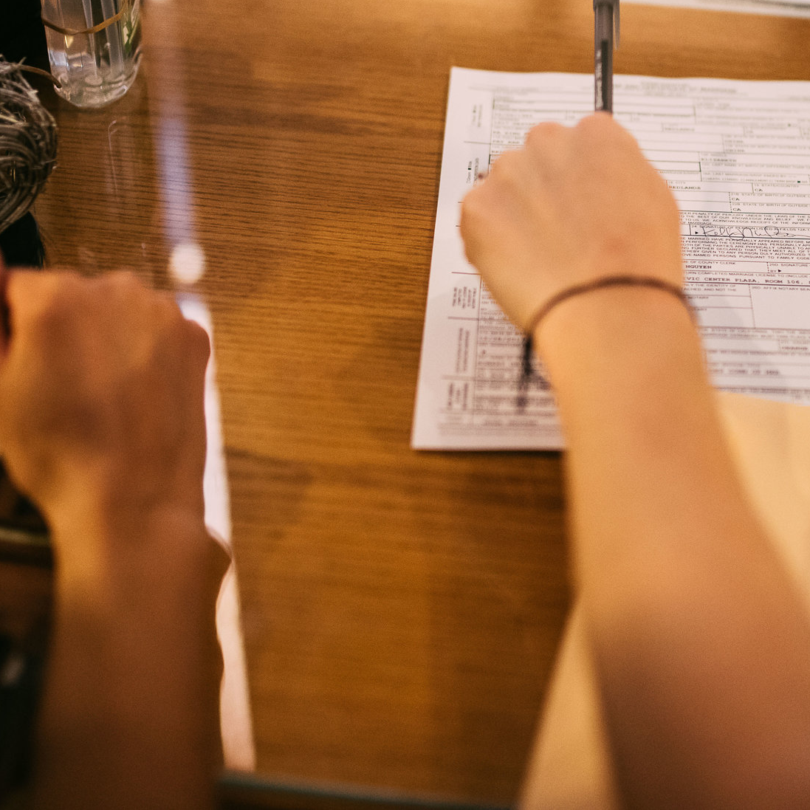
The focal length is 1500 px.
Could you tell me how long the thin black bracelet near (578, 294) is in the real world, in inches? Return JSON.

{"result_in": 2.4}

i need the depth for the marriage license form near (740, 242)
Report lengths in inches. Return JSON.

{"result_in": 28.4}

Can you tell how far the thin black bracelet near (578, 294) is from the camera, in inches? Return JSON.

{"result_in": 23.9}

